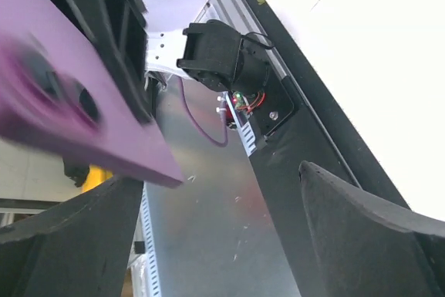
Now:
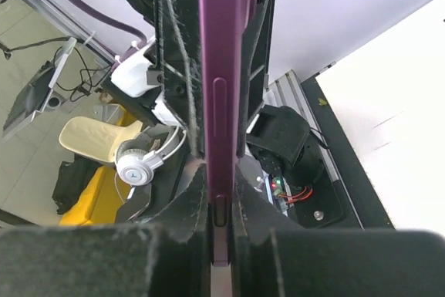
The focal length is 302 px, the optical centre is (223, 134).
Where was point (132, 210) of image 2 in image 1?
hidden
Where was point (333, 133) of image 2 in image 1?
[275, 30]
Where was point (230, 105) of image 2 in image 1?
moved
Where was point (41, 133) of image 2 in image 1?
hidden
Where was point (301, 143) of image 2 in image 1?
[236, 53]
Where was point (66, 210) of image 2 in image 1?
[83, 181]
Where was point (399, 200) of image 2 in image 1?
[340, 78]
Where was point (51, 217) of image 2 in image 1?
[72, 191]
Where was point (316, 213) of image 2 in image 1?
[271, 114]
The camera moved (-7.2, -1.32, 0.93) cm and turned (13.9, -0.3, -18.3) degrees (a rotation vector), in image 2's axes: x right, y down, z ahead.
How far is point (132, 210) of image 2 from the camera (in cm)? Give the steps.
Match in image 1: hidden, so can't triangulate
Estimated depth ~ 77.4 cm
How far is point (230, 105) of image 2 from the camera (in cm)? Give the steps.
Match in image 1: it moved, so can't triangulate
Estimated depth ~ 7.2 cm
